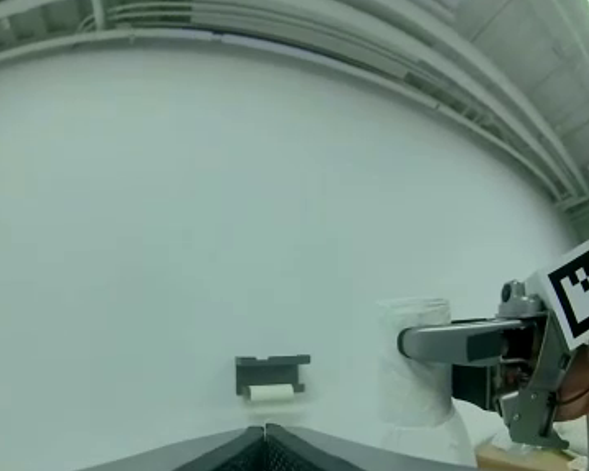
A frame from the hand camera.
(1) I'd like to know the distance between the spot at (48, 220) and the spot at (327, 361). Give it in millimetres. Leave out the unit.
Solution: 937
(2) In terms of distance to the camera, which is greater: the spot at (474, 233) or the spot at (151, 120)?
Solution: spot at (474, 233)
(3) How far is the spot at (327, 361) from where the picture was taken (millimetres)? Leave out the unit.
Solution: 648
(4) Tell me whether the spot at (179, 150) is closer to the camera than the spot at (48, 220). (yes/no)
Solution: No.
